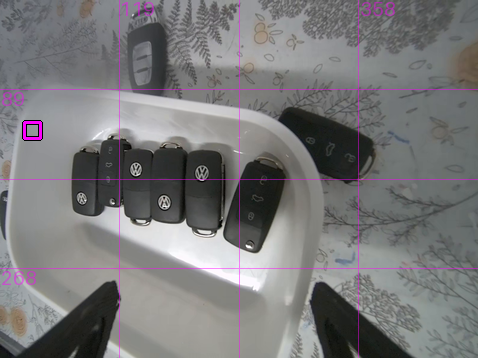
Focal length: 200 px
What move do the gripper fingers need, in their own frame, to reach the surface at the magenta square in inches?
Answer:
Left by 6 inches, then up by 2 inches, then forward by 4 inches
